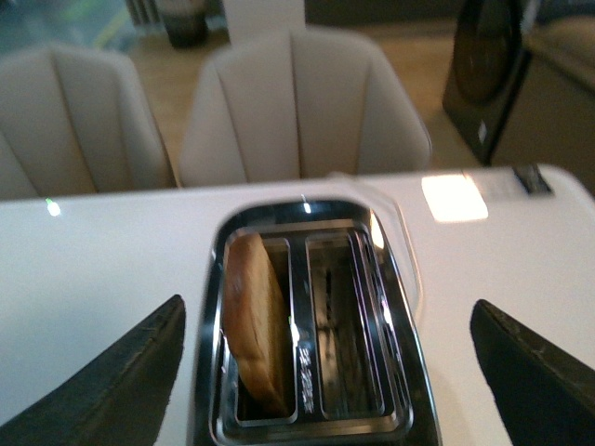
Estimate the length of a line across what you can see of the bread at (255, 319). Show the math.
Physical size ≈ 12.1 cm
Opposite edges: (248, 234), (263, 409)
Apparent size = √((263 − 248)² + (409 − 234)²) = 176 px
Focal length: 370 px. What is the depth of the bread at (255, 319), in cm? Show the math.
Depth = focal length × physical size ÷ apparent size = 370 × 12.1 ÷ 176 = 25.4 cm
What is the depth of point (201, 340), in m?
0.256
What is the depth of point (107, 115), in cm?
76.4
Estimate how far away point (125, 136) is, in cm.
76.1
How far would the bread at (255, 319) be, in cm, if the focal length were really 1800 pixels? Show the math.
Depth = focal length × physical size ÷ apparent size = 1800 × 12.1 ÷ 176 = 123.8 cm
